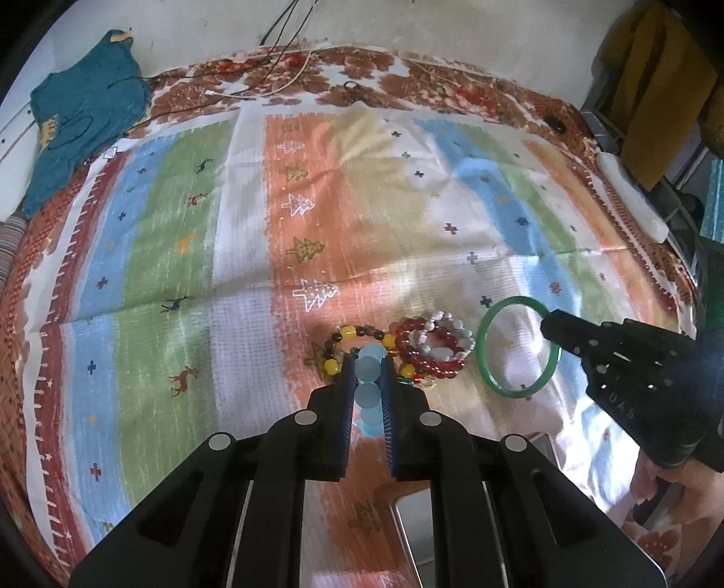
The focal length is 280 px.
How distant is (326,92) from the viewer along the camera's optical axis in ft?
1.676

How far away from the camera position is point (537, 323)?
305 millimetres

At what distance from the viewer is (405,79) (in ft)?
1.929

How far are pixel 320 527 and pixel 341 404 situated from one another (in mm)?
171

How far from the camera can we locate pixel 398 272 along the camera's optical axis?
293 mm

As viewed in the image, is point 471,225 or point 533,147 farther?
point 533,147

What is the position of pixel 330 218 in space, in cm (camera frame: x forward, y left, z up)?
(32.5, 4.5, 9.7)

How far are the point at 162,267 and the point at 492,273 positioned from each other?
39.2cm

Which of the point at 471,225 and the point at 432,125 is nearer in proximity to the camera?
the point at 471,225

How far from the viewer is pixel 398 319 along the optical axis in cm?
27.9

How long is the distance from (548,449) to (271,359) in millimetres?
253

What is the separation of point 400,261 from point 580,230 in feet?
1.467

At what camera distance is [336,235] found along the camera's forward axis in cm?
31.4

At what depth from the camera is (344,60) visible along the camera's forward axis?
56.8 cm

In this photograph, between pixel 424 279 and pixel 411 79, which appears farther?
pixel 411 79

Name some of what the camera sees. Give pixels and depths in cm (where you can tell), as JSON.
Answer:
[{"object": "striped patterned cloth", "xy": [226, 253], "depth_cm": 27.4}, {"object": "light blue bead bracelet", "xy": [368, 387]}, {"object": "teal garment", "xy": [82, 122]}, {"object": "metal tray", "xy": [416, 534], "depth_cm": 13.2}]

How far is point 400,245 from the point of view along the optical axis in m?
0.314

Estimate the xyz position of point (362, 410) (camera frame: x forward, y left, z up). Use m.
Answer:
(0.118, 0.002, -0.050)
